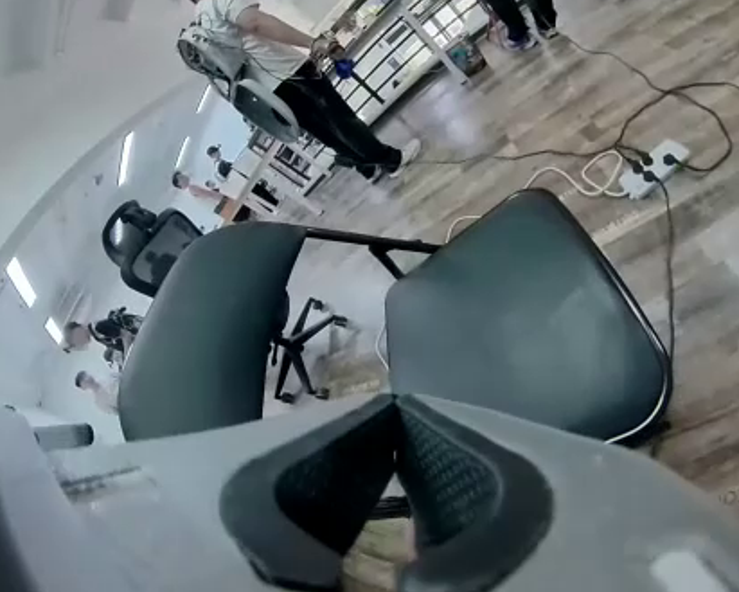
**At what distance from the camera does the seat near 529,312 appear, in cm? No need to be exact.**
approx. 31 centimeters

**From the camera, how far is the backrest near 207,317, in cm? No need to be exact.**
approx. 35 centimeters

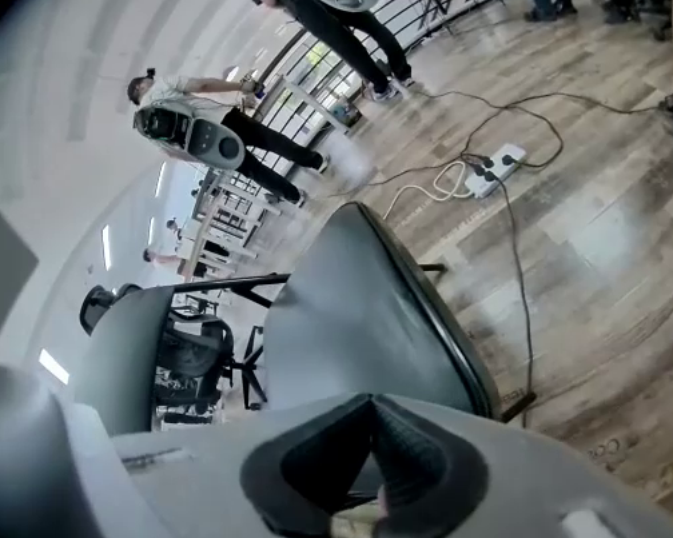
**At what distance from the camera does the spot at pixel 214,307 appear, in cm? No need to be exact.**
approx. 351 centimeters

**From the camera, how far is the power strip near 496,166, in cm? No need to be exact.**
approx. 50 centimeters

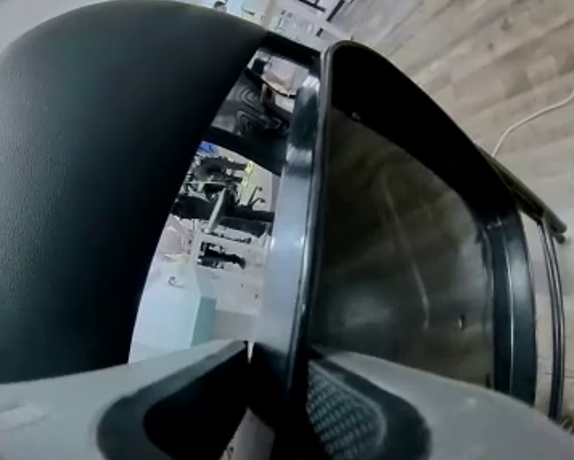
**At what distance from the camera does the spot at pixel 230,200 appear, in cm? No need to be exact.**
approx. 85 centimeters

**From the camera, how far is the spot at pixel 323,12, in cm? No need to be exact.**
approx. 223 centimeters

